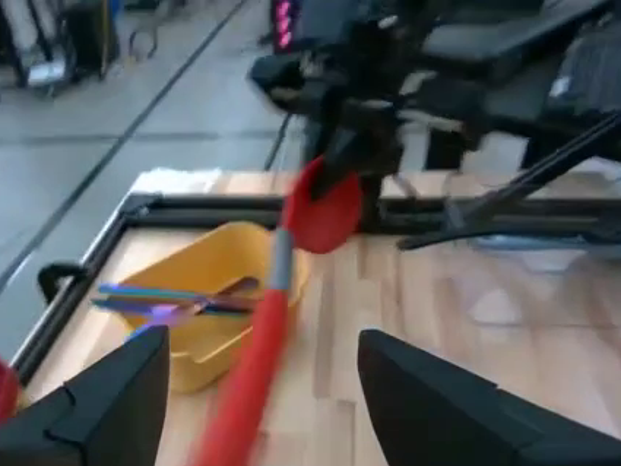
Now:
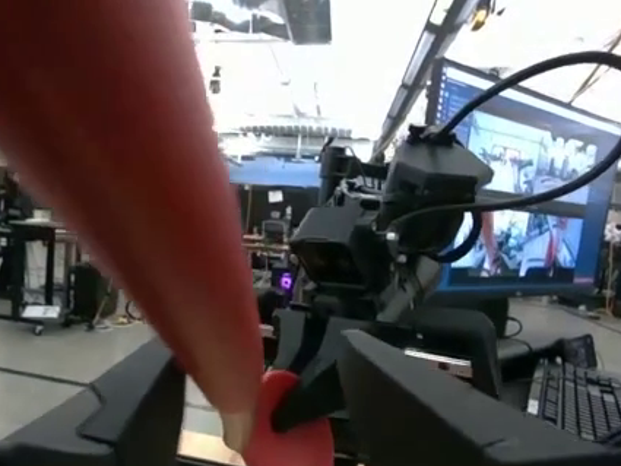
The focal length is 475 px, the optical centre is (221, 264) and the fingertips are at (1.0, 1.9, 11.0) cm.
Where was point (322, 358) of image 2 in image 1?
[341, 135]
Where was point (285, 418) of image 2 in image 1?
[320, 188]
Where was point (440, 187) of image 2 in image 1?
out of view
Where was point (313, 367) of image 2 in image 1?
[334, 145]
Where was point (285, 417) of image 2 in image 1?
[320, 187]
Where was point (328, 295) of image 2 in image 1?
[336, 70]
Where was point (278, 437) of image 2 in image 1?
[314, 204]
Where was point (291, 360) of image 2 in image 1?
[316, 141]
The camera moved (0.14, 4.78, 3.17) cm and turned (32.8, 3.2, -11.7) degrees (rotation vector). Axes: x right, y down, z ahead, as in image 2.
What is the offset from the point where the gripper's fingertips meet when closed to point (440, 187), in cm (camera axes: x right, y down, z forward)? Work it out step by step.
Same point in image 1: out of view, so can't triangulate
Estimated depth ≈ 31.1 cm
Right of the camera = (x − centre x) × depth ÷ focal length = (440 − 221) × 31.1 ÷ 475 = 14.3 cm
Down from the camera = (y − centre y) × depth ÷ focal length = (187 − 264) × 31.1 ÷ 475 = -5.0 cm
From the fingertips = (right, down, depth) − fingertips = (14.3, -5.0, 31.1) − (1.0, 1.9, 11.0) = (13.3, -6.9, 20.1) cm
Would closing now pinch that exact spot? no
